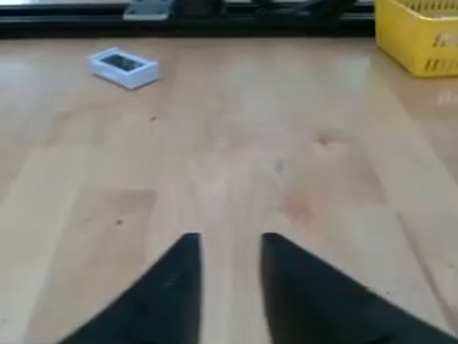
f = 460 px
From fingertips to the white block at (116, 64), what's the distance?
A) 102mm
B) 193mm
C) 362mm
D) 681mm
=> C) 362mm
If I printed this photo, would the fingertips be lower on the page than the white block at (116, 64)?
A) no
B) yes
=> B) yes
